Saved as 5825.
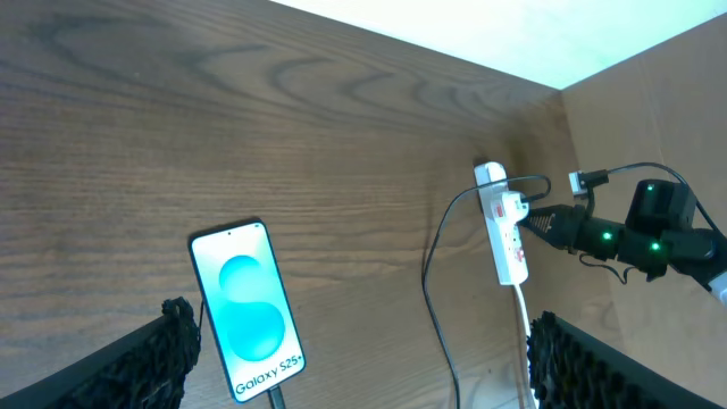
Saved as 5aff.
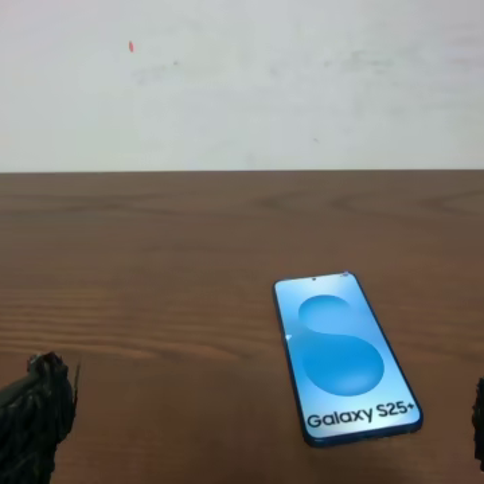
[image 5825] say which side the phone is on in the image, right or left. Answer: Left
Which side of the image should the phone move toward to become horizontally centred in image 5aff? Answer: Left
